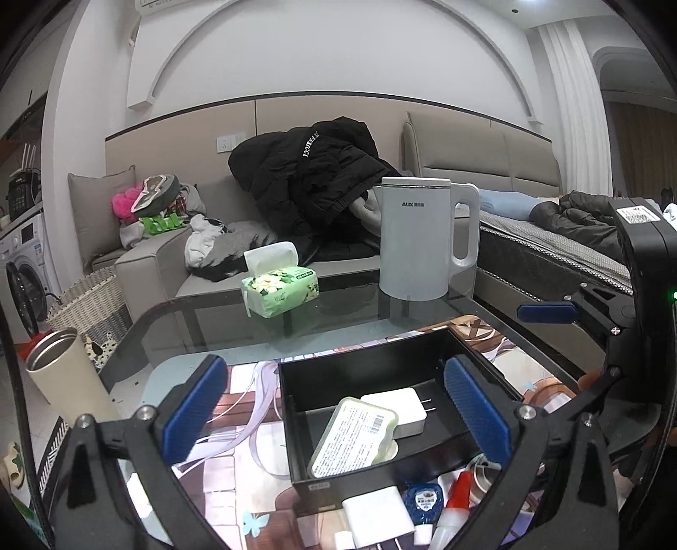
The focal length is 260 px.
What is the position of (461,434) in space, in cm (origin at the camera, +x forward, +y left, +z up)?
(14.0, -8.5, -10.5)

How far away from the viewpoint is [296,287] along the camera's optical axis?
45.3 centimetres

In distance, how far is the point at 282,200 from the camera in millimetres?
969

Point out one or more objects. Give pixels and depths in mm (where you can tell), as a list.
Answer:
- white charger (400, 408)
- green case (353, 436): 182 mm
- black tray (364, 368): 245 mm
- red-tipped tube (459, 499)
- blue cap (423, 499)

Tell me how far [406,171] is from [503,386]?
1.49 m

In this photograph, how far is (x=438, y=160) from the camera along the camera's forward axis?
1402 mm

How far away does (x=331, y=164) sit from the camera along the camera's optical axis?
931 millimetres

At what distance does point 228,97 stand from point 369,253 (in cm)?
123.8

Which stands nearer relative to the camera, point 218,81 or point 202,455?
point 202,455

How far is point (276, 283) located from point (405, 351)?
0.26 m

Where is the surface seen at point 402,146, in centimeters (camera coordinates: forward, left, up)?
(146.2, -41.6, 86.1)

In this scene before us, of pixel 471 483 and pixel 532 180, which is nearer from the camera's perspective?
pixel 471 483

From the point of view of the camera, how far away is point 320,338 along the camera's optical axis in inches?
15.18

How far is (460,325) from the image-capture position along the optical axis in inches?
14.81

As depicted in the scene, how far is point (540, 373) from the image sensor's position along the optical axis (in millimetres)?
247

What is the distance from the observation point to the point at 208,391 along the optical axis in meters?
0.09

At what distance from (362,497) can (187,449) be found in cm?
14.2

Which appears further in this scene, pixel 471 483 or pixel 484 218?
pixel 484 218
